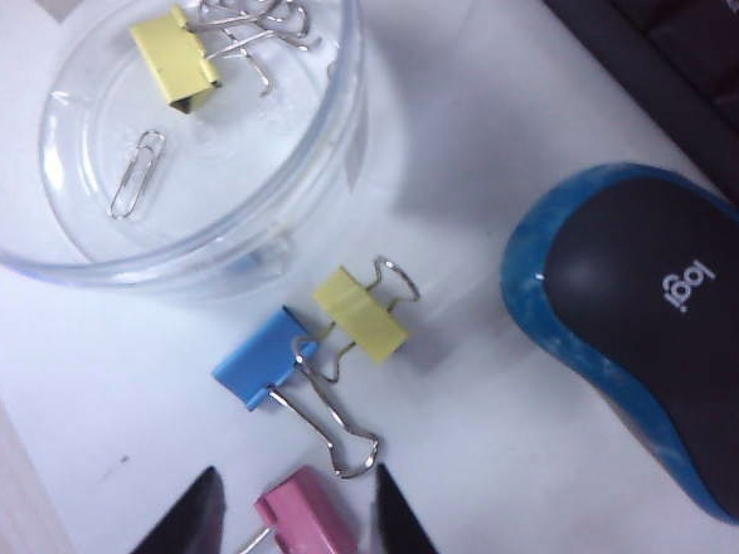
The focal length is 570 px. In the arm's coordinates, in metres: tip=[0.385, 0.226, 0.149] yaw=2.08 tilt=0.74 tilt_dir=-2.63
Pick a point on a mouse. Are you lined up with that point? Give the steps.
Mouse: at (626, 265)
Going straight down, the gripper lands at: (324, 429)
Offset right in the picture ≈ 0.066 m
Offset up in the picture ≈ 0.041 m
Picture right, in the arm's axes = (cos(yaw), sin(yaw)) = (cos(2.08), sin(2.08)) = (-0.487, 0.873)
Picture up, in the arm's axes = (-sin(yaw), cos(yaw)) = (-0.873, -0.487)
Move = offset right × picture right + offset up × picture up = 0.066 × (-0.487, 0.873) + 0.041 × (-0.873, -0.487) = (-0.068, 0.038) m
New position = tip + move = (0.385, 0.226) + (-0.068, 0.038) = (0.317, 0.264) m
Length of the move = √((-0.068)² + 0.038²) = 0.078 m
Lined up (within 0.02 m)? 0.078 ≥ 0.02, so no
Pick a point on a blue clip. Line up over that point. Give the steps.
Blue clip: at (262, 364)
Going straight down, the gripper lands at: (324, 429)
Offset right in the picture ≈ -0.017 m
Offset up in the picture ≈ 0.017 m
Picture right, in the arm's axes = (cos(yaw), sin(yaw)) = (cos(2.08), sin(2.08)) = (-0.487, 0.873)
Picture up, in the arm's axes = (-sin(yaw), cos(yaw)) = (-0.873, -0.487)
Move = offset right × picture right + offset up × picture up = -0.017 × (-0.487, 0.873) + 0.017 × (-0.873, -0.487) = (-0.007, -0.023) m
New position = tip + move = (0.385, 0.226) + (-0.007, -0.023) = (0.378, 0.203) m
Length of the move = √((-0.007)² + (-0.023)²) = 0.024 m
Lined up before the move (within 0.02 m)? 0.024 ≥ 0.02, so no
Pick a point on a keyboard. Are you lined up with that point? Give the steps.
Keyboard: at (662, 15)
Going straight down, the gripper lands at: (324, 429)
Offset right in the picture ≈ 0.086 m
Offset up in the picture ≈ 0.108 m
Picture right, in the arm's axes = (cos(yaw), sin(yaw)) = (cos(2.08), sin(2.08)) = (-0.487, 0.873)
Picture up, in the arm's axes = (-sin(yaw), cos(yaw)) = (-0.873, -0.487)
Move = offset right × picture right + offset up × picture up = 0.086 × (-0.487, 0.873) + 0.108 × (-0.873, -0.487) = (-0.136, 0.022) m
New position = tip + move = (0.385, 0.226) + (-0.136, 0.022) = (0.249, 0.248) m
Length of the move = √((-0.136)² + 0.022²) = 0.138 m
Lined up (within 0.02 m)? 0.138 ≥ 0.02, so no
